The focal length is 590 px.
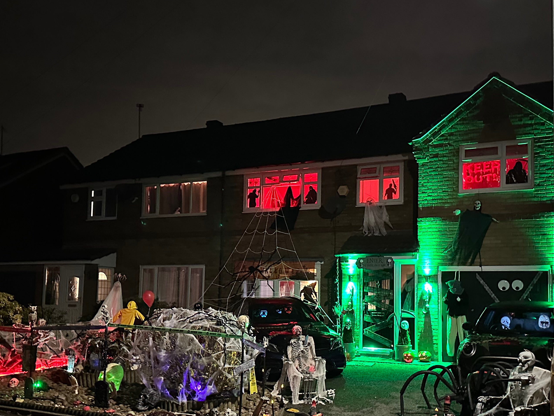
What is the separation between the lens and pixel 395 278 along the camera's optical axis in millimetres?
17658

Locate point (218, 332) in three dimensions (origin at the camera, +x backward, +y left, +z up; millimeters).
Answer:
(-9364, 946, -2009)

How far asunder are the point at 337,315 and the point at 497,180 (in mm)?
6187

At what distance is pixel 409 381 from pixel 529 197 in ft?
30.0

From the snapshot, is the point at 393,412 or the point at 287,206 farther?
the point at 287,206

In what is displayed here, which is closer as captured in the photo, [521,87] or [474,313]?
[474,313]

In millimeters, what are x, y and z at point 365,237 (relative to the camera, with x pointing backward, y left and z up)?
(-18546, -2801, -941)

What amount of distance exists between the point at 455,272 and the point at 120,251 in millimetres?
13004

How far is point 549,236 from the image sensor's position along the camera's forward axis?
15.9 m

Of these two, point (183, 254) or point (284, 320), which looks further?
point (183, 254)

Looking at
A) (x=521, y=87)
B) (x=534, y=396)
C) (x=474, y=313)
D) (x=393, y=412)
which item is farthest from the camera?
(x=521, y=87)

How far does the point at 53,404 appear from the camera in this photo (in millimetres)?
9910

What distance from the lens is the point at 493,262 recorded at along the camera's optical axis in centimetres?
1644

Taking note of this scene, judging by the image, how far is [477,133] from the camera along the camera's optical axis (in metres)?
17.2

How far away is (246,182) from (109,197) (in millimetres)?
6372

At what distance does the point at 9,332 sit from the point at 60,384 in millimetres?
2249

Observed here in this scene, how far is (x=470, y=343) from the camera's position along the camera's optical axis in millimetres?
9519

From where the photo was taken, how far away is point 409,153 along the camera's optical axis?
1824 centimetres

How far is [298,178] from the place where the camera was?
20.3 metres

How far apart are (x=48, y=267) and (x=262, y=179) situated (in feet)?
31.7

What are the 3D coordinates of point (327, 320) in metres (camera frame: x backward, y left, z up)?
(-17.90, -1.55, -3.48)

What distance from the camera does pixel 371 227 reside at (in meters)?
18.5

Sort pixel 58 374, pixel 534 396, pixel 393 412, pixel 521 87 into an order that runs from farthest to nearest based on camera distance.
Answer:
pixel 521 87
pixel 58 374
pixel 393 412
pixel 534 396
